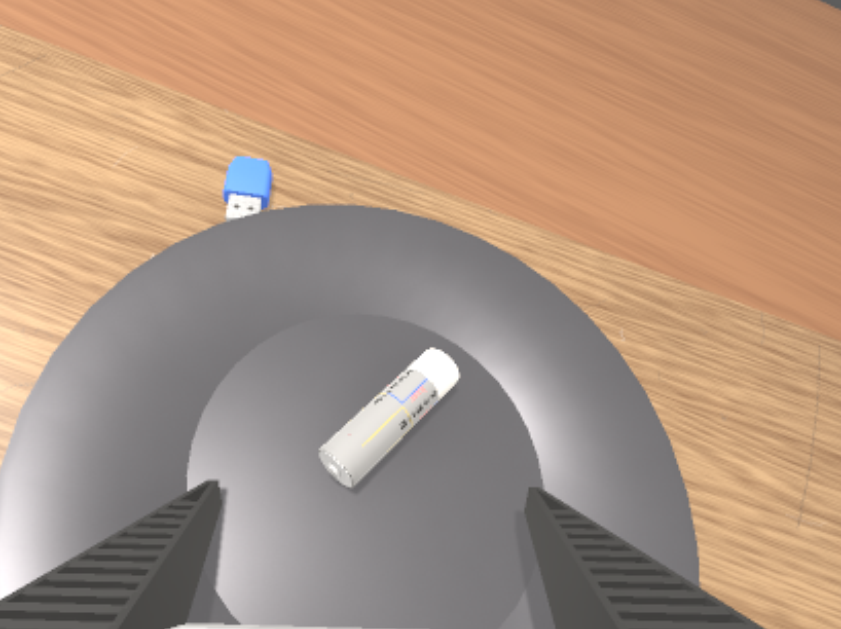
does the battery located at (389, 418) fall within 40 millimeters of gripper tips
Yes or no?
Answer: yes
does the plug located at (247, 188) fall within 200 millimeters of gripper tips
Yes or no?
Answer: yes
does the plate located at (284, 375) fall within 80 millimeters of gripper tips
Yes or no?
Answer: yes
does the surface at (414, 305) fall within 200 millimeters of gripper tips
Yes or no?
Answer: yes
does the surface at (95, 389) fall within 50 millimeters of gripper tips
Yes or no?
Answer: no
